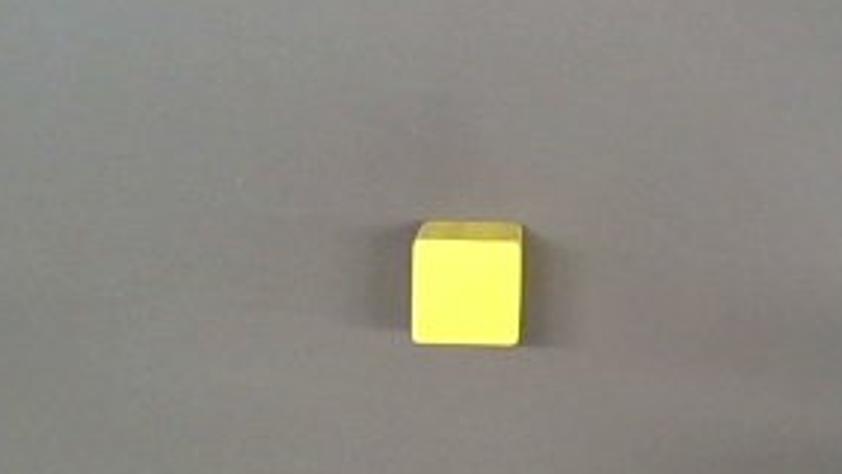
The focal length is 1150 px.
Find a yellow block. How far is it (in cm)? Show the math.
Position in the image: (466, 265)
Endpoints: (468, 223), (468, 345)
Size in pixels = 345 − 223 = 122 px
Actual size ≈ 5.6 cm
Distance = focal length × actual size ÷ size in pixels = 1150 × 5.6 ÷ 122 = 52.8 cm
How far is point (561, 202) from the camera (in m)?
0.57
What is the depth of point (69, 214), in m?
0.57
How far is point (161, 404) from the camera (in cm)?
58.5
